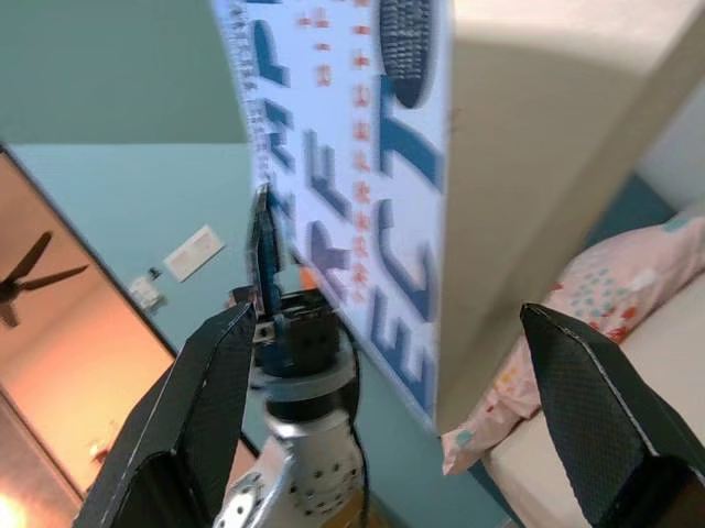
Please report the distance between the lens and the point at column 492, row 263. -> Its depth is about 0.093 m.
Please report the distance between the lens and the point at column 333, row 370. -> Its depth is about 0.253 m.
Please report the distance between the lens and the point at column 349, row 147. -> Its depth is about 0.112 m.
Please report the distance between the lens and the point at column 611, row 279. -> Its depth is about 0.823 m.
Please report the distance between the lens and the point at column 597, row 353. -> Its depth is about 0.083 m.
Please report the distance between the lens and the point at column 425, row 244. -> Its depth is about 0.092 m.
